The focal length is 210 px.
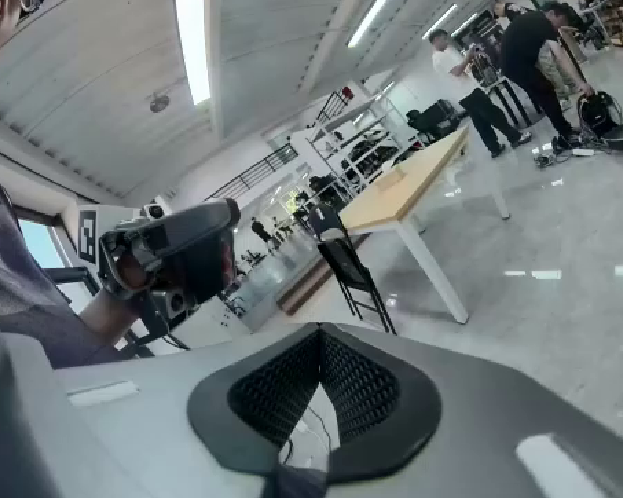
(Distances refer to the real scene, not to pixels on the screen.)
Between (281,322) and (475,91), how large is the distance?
376.1cm

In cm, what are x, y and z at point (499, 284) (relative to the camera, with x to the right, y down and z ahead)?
(108.2, 23.9, 96.2)

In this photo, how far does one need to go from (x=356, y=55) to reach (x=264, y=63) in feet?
8.408

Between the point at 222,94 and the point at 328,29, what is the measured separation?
6.177 feet

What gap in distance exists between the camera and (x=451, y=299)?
0.943 m

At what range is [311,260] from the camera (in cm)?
341.0

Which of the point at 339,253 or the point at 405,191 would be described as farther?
the point at 339,253

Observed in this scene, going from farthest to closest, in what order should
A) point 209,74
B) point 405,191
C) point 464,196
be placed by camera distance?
point 464,196, point 209,74, point 405,191

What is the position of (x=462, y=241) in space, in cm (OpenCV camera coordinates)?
(123.2, -3.1, 147.7)

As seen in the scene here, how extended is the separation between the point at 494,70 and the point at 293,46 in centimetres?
276.3

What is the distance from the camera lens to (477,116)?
5.821ft

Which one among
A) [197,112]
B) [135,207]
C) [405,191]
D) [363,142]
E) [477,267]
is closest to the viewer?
[405,191]

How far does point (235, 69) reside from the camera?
198.4 centimetres

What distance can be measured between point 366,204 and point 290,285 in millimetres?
2170

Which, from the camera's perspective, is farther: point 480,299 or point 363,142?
point 363,142

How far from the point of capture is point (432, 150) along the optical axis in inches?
46.71

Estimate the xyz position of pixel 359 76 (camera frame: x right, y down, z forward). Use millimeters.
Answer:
(1139, -4111, 3914)

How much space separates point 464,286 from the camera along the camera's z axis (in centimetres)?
116.5

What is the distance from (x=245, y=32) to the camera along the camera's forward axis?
1.510 m

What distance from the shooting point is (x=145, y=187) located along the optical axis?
8.738 ft

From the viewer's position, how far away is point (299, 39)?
6.770ft

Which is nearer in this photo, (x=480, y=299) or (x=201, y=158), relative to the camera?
(x=480, y=299)

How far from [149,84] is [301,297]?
302.1 centimetres
